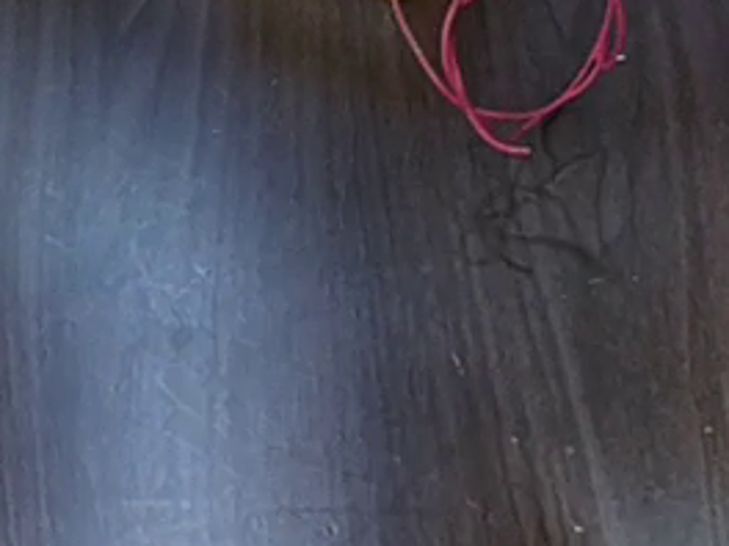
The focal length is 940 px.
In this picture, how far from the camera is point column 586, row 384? approx. 30.1 centimeters
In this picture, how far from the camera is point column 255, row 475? approx. 31.3 centimeters
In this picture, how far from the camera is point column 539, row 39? approx. 34.4 centimeters
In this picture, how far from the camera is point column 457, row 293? approx. 32.0 centimeters
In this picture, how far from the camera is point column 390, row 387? approx. 31.4 centimeters
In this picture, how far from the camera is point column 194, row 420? approx. 32.4 centimeters
